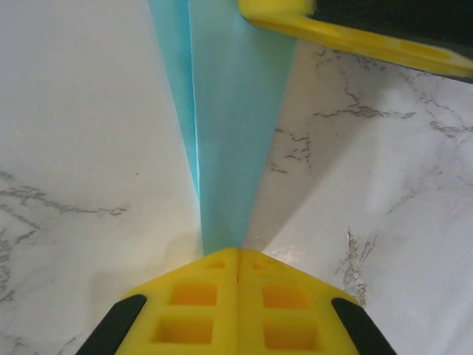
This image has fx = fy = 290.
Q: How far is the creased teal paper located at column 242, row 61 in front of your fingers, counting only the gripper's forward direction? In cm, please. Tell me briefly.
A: Around 2.4 cm to go.
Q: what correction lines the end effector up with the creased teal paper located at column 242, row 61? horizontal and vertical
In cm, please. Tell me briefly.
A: Just 0.1 cm to the right and 6.0 cm up.
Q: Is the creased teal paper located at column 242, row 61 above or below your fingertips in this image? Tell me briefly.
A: The creased teal paper located at column 242, row 61 appears above the fingertips in the image.
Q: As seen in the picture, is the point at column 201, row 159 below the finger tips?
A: No.
